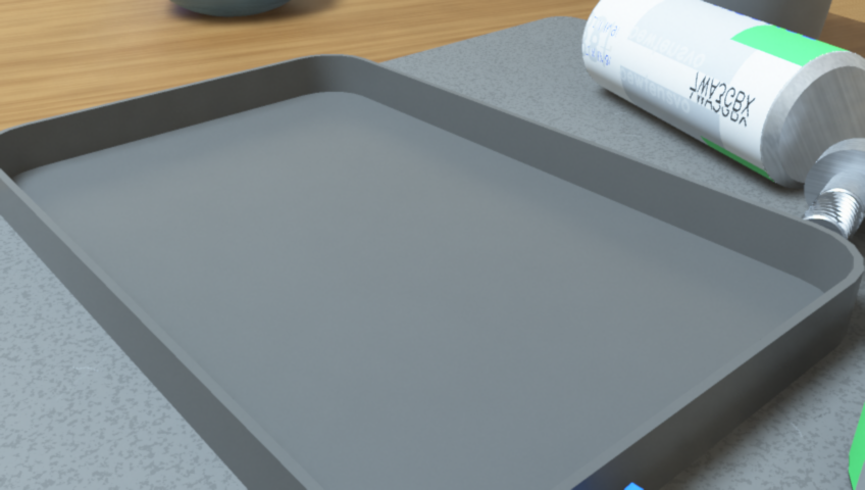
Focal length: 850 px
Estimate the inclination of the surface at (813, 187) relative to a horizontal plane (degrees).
90°
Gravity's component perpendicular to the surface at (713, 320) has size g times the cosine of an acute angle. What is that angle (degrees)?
0°
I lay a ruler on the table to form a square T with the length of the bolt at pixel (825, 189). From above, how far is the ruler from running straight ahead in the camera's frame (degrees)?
54°
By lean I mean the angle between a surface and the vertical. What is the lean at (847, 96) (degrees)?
0°
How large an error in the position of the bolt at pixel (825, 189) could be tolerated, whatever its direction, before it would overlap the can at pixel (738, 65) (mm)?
9 millimeters
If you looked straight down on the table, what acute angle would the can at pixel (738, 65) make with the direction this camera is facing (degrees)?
22°
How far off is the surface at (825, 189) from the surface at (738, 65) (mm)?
65 millimeters
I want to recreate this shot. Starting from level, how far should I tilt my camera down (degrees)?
29°
